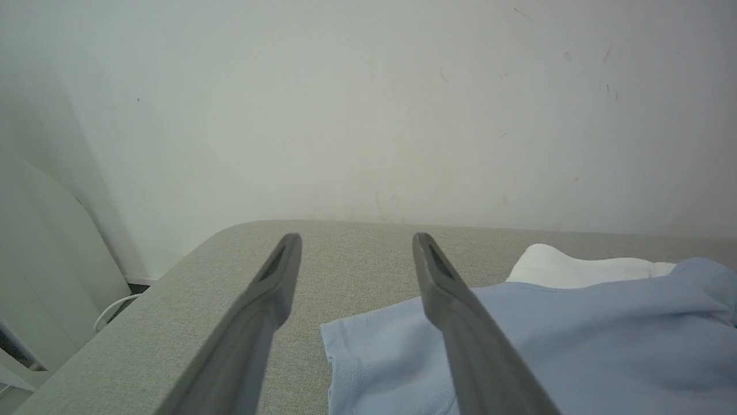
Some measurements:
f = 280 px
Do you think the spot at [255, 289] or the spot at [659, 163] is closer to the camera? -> the spot at [255, 289]
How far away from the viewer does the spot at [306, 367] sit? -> 239 millimetres
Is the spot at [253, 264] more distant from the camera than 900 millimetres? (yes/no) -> no
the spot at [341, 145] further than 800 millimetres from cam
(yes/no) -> no
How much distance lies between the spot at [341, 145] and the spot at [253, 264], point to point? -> 309 millimetres
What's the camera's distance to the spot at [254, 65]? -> 547 millimetres
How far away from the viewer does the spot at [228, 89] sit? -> 575 millimetres
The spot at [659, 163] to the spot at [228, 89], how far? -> 851 millimetres
